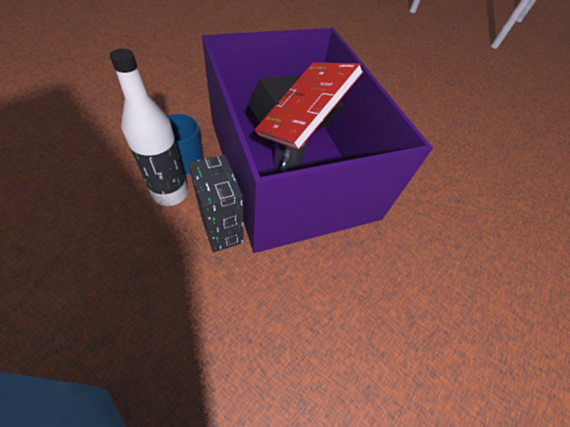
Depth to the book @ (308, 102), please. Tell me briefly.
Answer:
20.2 inches or so.
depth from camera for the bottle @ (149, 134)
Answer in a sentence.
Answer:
Its depth is about 18.5 inches.
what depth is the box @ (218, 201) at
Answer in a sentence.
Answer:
The camera is 17.7 inches from the box @ (218, 201).
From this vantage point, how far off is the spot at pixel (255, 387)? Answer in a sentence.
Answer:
Its depth is about 18.1 inches.
